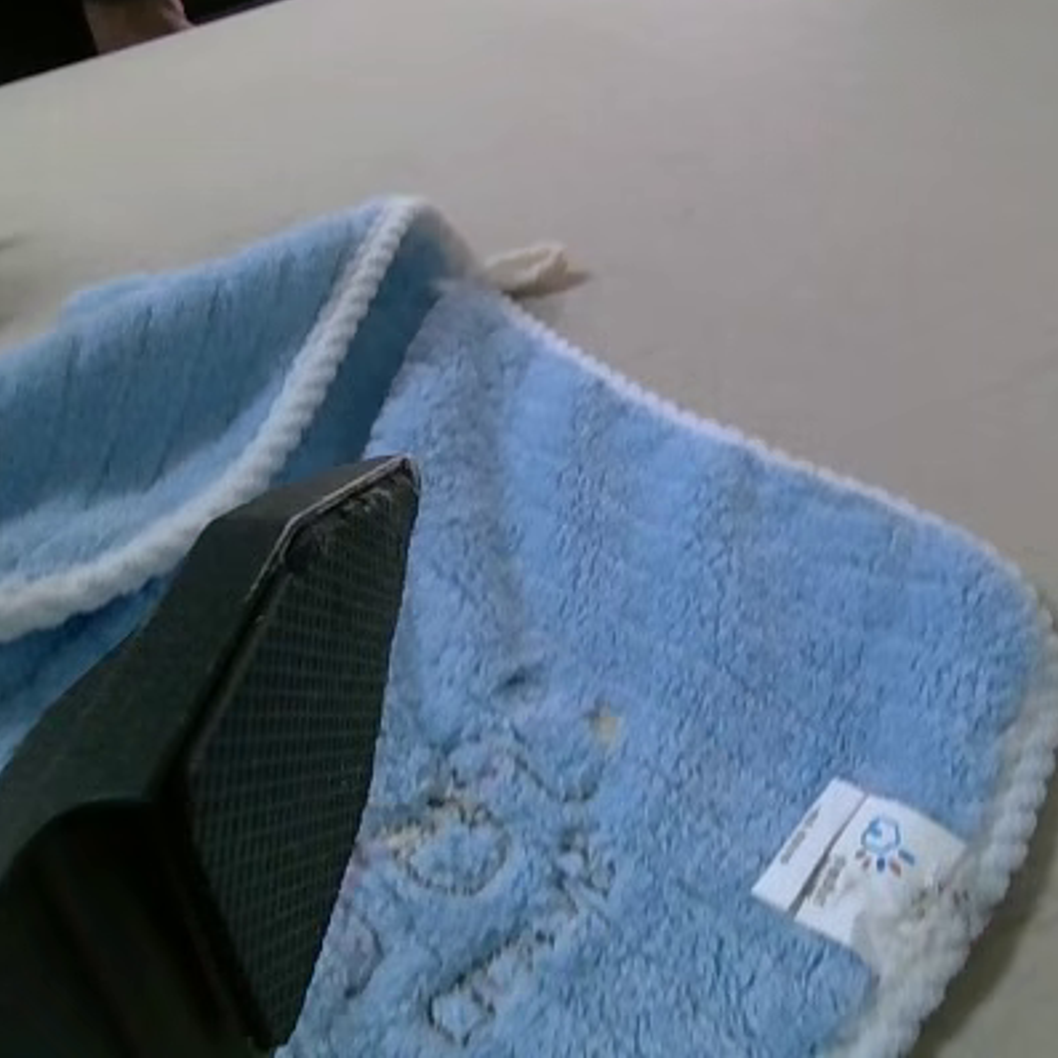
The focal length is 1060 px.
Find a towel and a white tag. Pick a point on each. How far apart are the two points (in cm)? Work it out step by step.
Towel: pixel (670, 630), depth ~ 19.7 cm
White tag: pixel (859, 856), depth ~ 15.3 cm
Gap across the image ~ 3.7 cm
Depth gap = 19.7 - 15.3 = 4.4 cm
Distance = sqrt(gap across the image**2 + depth gap**2) = sqrt(3.7**2 + 4.4**2) = 5.7 cm
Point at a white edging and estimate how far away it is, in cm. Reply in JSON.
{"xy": [923, 944], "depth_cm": 14.2}
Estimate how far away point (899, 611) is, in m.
0.189
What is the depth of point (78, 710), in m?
0.061
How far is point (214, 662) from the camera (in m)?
0.063
